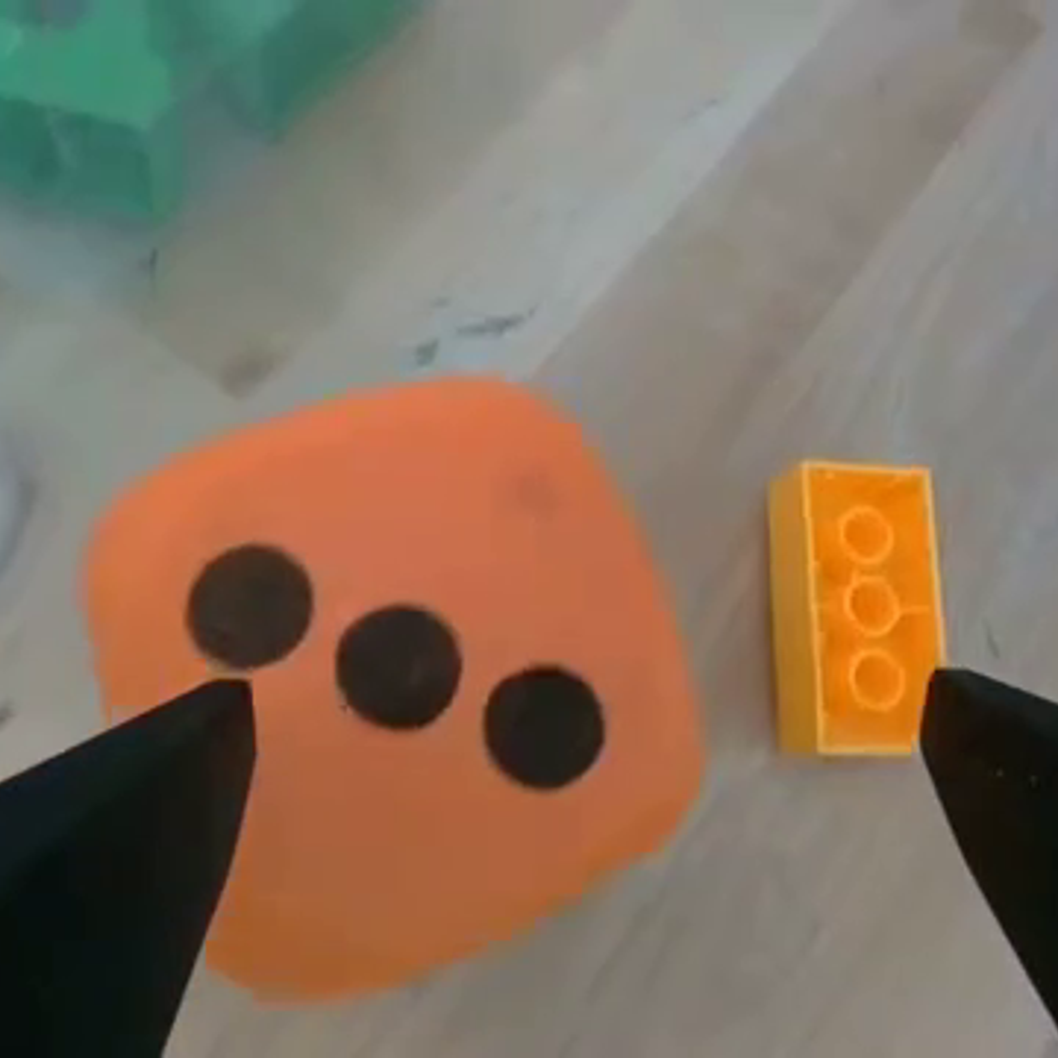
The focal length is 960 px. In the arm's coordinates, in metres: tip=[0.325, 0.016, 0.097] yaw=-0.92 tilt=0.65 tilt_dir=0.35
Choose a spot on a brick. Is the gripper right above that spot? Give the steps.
Brick: at (856, 603)
Where the gripper would land: (535, 719)
Error right in the image ≈ 0.091 m
Error up in the image ≈ 0.032 m
Image right, in the arm's axes = (cos(yaw), sin(yaw)) = (cos(-0.92), sin(-0.92)) = (0.606, -0.796)
Image up, in the arm's axes = (-sin(yaw), cos(yaw)) = (0.796, 0.606)
Move = error right * image right + error up * image up = 0.091 * (0.606, -0.796) + 0.032 * (0.796, 0.606) = (0.081, -0.053) m
New position = tip + move = (0.325, 0.016) + (0.081, -0.053) = (0.406, -0.037) m
Distance to move = sqrt(0.081^2 + (-0.053)^2) = 0.097 m
Lined up (within 0.02 m)? 0.097 >= 0.02, so no
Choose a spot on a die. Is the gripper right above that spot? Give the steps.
Die: at (401, 677)
Where the gripper would land: (535, 719)
Error right in the image ≈ -0.018 m
Error up in the image ≈ 0.006 m
Image right, in the arm's axes = (cos(yaw), sin(yaw)) = (cos(-0.92), sin(-0.92)) = (0.606, -0.796)
Image up, in the arm's axes = (-sin(yaw), cos(yaw)) = (0.796, 0.606)
Move = error right * image right + error up * image up = -0.018 * (0.606, -0.796) + 0.006 * (0.796, 0.606) = (-0.006, 0.018) m
New position = tip + move = (0.325, 0.016) + (-0.006, 0.018) = (0.319, 0.034) m
Distance to move = sqrt((-0.006)^2 + 0.018^2) = 0.019 m
Lined up (within 0.02 m)? 0.019 < 0.02, so yes
